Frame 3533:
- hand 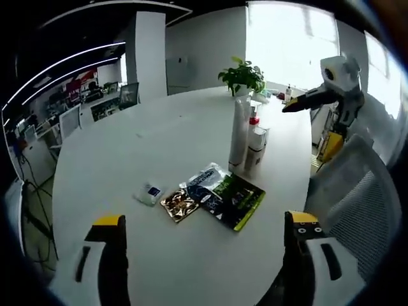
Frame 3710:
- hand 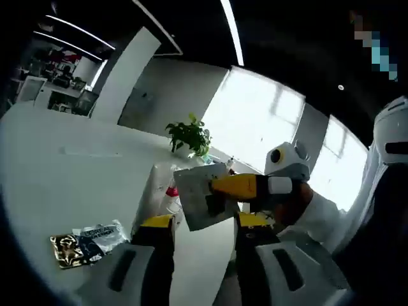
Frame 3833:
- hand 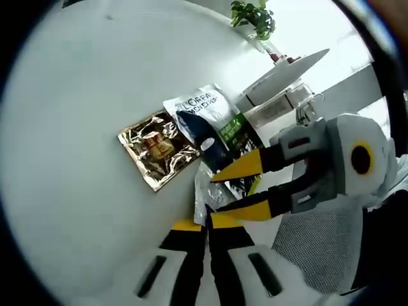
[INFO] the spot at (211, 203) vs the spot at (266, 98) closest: The spot at (211, 203)
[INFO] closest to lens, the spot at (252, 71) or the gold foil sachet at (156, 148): The gold foil sachet at (156, 148)
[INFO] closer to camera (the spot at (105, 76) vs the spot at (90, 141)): The spot at (90, 141)
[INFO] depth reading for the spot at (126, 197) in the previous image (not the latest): 31.2 cm
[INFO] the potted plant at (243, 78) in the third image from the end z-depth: 91.2 cm
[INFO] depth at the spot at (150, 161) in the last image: 11.2 cm
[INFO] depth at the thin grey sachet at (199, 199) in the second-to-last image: 12.8 cm
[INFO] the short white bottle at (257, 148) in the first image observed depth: 26.5 cm
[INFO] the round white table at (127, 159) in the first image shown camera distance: 37.4 cm
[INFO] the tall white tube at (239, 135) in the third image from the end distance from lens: 26.2 cm
